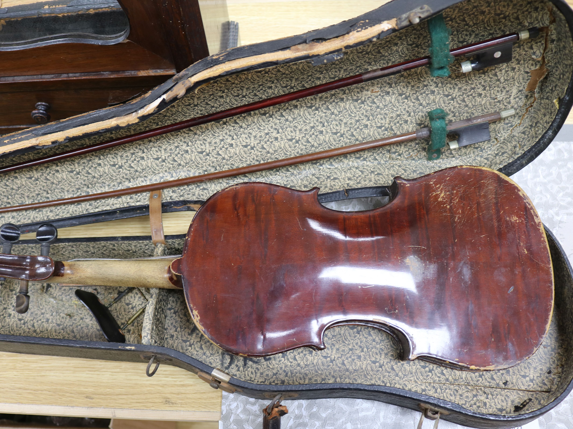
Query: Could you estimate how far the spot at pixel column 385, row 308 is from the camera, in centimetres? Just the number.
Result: 43.4
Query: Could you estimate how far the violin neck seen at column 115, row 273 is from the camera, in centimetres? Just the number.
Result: 46.8
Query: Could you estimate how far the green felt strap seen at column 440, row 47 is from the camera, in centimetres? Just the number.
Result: 40.3
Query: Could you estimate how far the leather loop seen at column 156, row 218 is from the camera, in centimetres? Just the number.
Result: 50.7
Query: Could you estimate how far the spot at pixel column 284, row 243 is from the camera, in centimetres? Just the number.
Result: 45.1
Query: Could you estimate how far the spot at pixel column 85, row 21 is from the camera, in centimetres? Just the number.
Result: 51.6
